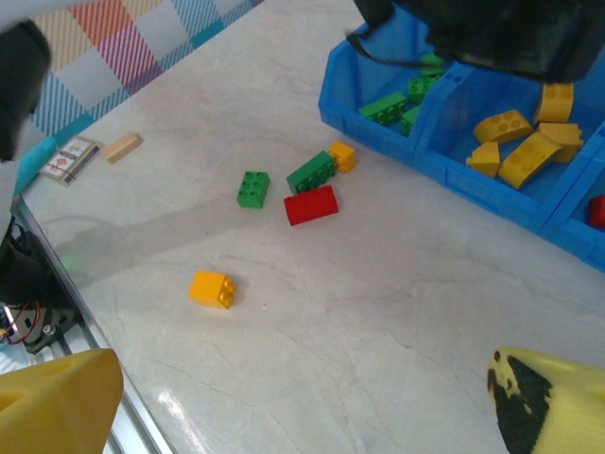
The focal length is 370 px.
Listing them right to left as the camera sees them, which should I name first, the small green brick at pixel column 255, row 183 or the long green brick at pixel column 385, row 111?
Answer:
the long green brick
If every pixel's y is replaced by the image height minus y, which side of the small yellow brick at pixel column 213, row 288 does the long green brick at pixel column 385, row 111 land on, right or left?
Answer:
right
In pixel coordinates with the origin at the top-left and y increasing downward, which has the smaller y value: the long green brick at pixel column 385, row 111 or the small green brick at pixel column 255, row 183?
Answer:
the long green brick
